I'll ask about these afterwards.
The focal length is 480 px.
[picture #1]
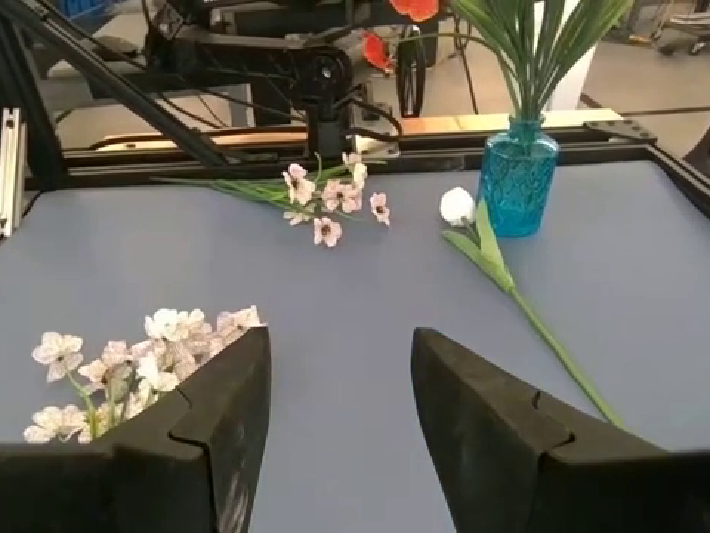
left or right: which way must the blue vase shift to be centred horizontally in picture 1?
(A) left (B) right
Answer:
A
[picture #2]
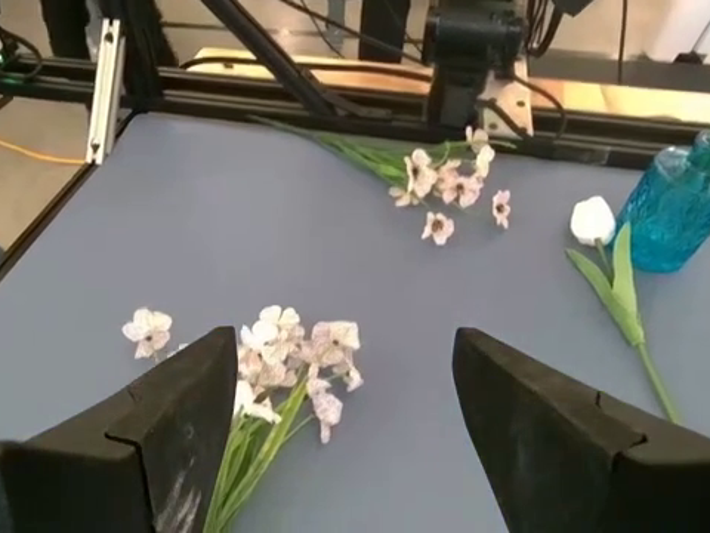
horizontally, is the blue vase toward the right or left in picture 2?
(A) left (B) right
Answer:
B
